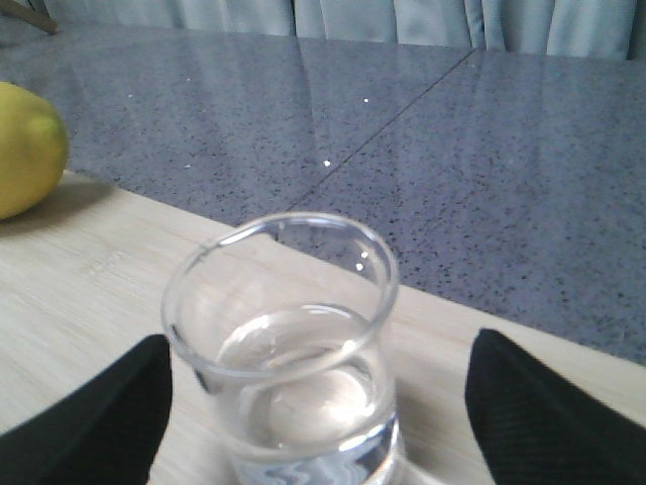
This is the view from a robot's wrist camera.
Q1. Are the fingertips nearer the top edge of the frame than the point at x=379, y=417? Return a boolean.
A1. true

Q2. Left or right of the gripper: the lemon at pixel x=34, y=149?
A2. left

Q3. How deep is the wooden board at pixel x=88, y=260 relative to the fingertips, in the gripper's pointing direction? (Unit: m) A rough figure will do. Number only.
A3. 0.10

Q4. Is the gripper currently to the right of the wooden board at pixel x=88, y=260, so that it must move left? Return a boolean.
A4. true

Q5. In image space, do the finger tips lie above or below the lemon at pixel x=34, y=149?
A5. below

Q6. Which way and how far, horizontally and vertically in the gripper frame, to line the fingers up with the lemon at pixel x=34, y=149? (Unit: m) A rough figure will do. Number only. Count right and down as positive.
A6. (-0.13, -0.03)

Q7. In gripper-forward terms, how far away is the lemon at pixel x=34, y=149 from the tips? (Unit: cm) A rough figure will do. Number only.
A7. 13

